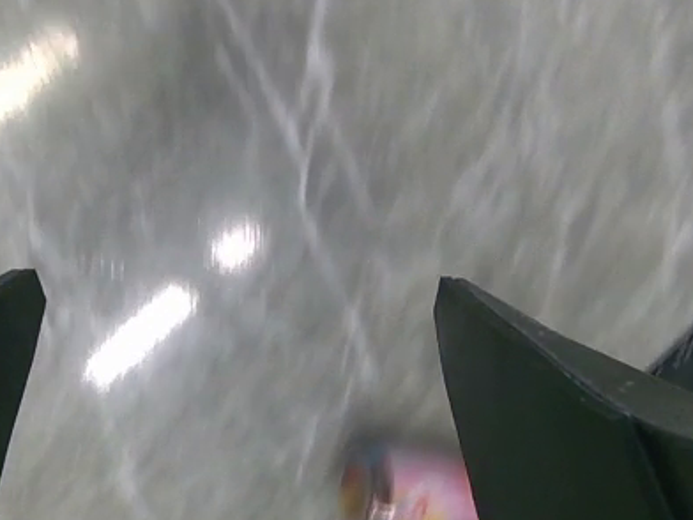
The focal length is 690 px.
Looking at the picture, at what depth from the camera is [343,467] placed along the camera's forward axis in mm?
376

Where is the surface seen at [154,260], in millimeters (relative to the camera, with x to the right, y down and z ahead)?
(-89, 0, 315)

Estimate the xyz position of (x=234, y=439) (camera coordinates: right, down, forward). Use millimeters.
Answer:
(-57, 90, 352)

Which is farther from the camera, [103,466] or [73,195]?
[103,466]

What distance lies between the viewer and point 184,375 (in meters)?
0.334

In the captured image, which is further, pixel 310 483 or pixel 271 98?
pixel 310 483

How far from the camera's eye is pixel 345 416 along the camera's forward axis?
36.8 centimetres

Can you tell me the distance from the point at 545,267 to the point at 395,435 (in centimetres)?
12.0

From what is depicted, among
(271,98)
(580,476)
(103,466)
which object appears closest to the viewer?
(580,476)

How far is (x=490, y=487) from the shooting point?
12.1 centimetres

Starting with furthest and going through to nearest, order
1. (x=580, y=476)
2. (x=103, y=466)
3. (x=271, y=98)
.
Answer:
1. (x=103, y=466)
2. (x=271, y=98)
3. (x=580, y=476)

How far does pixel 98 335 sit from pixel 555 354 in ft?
0.845

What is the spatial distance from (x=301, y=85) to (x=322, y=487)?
0.209 meters

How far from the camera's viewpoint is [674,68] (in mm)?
376

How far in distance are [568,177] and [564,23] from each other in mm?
78

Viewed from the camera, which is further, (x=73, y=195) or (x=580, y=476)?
(x=73, y=195)

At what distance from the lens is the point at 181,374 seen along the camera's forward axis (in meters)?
0.333

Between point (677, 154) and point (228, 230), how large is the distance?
24.7 cm

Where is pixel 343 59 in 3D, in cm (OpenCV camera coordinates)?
(-0.1, -9.3, 31.8)

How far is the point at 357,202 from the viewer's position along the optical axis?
0.339 meters

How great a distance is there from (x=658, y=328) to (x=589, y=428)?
1.196 feet

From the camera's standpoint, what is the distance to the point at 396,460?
349 millimetres

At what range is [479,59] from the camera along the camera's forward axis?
0.340 metres
